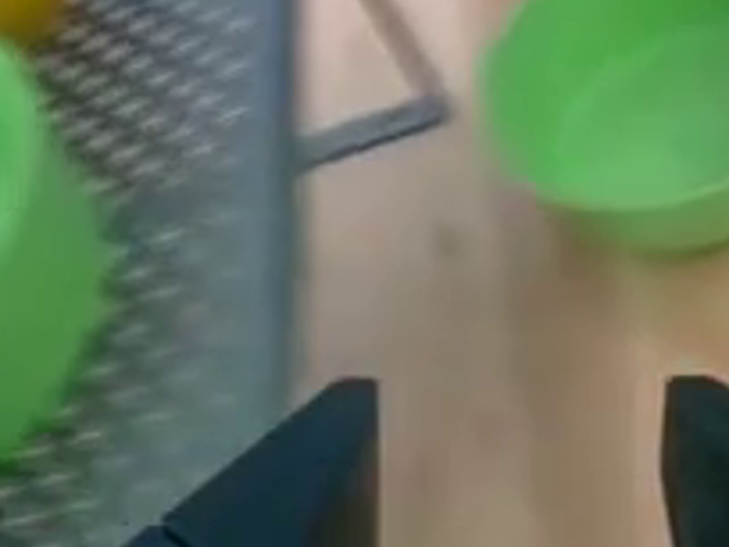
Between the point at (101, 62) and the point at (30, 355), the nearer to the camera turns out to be the point at (30, 355).
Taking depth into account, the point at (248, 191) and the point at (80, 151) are 0.062 metres apart.
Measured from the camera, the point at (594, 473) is 0.345 metres away.
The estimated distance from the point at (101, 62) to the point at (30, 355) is 0.109 metres.
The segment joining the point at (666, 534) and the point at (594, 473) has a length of 0.029 metres.
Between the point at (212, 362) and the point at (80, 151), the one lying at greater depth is the point at (80, 151).
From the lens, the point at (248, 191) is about 0.273 metres away.
